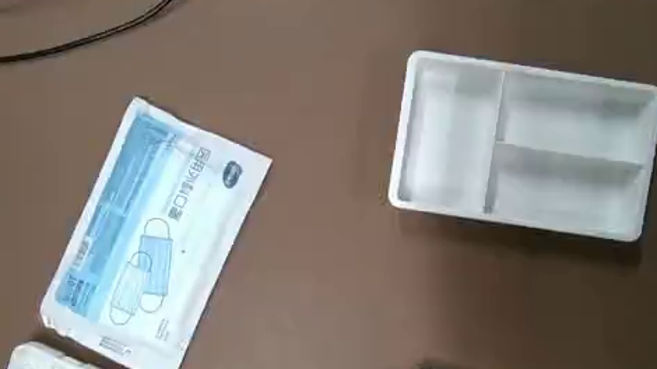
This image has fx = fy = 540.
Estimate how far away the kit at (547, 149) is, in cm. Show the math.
Real size ~ 23.7 cm
Edge pixels: (398, 127), (653, 166)
Size in pixels = sqrt((653 - 398)**2 + (166 - 127)**2) = 258 px
Depth = focal length * real size / size in pixels = 540 * 23.7 / 258 = 49.6 cm
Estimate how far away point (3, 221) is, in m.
0.536
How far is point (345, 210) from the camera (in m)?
0.532
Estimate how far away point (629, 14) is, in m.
0.521
